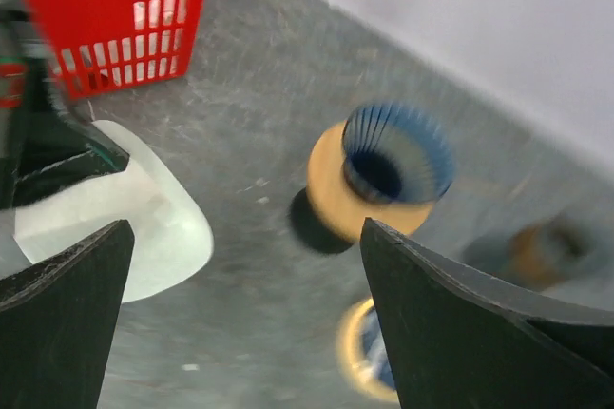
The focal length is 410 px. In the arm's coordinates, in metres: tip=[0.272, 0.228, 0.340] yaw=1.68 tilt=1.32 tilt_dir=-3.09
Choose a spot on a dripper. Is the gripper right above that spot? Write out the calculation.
Dripper: at (385, 167)
Where the gripper would land: (190, 321)
Offset right in the image ~ 0.165 m
Offset up in the image ~ 0.124 m
Image right, in the arm's axes = (cos(yaw), sin(yaw)) = (cos(1.68), sin(1.68)) = (-0.109, 0.994)
Image up, in the arm's axes = (-sin(yaw), cos(yaw)) = (-0.994, -0.109)
Move = offset right * image right + offset up * image up = 0.165 * (-0.109, 0.994) + 0.124 * (-0.994, -0.109) = (-0.141, 0.150) m
Target = tip + move = (0.272, 0.228) + (-0.141, 0.150) = (0.131, 0.378) m
Distance to move = sqrt((-0.141)**2 + 0.150**2) = 0.206 m
Lined up (within 0.02 m)? 0.206 >= 0.02, so no
